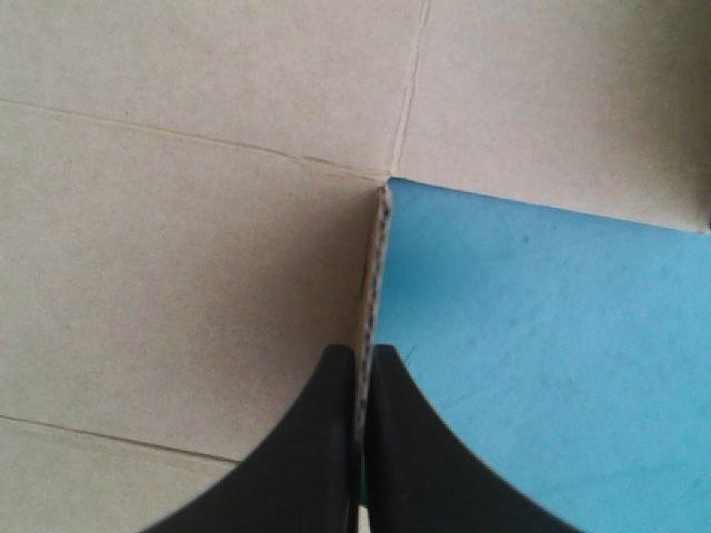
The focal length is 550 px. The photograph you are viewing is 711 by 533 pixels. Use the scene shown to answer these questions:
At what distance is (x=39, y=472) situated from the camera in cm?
18.9

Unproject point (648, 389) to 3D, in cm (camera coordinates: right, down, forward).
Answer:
(10.1, 5.1, 19.0)

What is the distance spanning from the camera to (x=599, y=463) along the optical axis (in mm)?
194

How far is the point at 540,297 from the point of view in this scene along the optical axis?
18.3 centimetres

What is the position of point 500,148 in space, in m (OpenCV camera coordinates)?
(0.047, -0.029, 0.175)

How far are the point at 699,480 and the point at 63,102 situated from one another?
249 mm

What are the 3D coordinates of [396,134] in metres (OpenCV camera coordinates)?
(0.013, -0.033, 0.173)

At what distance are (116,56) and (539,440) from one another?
0.187 metres

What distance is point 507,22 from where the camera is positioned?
0.168m

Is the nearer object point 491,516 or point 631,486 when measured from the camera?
point 491,516

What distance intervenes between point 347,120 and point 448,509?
5.08 inches

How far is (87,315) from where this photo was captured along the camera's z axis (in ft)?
0.592

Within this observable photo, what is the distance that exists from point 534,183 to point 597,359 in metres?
0.064

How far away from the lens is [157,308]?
0.181 meters

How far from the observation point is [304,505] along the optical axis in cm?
6.4

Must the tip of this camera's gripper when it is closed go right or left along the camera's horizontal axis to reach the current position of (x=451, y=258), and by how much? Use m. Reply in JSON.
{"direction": "right", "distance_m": 0.031}

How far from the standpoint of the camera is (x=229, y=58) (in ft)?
0.551

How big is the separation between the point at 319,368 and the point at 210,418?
0.327 feet

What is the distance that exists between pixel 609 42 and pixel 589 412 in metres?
0.122

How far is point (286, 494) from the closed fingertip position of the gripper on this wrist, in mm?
57

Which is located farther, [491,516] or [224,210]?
[224,210]

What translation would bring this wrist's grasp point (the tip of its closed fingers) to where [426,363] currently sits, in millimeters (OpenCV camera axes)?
(23, 10, 64)

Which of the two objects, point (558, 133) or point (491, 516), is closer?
point (491, 516)

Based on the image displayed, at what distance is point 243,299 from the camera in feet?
0.593

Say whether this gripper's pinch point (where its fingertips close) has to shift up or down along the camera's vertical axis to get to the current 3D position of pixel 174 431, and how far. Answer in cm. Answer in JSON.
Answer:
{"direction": "down", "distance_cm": 3.3}
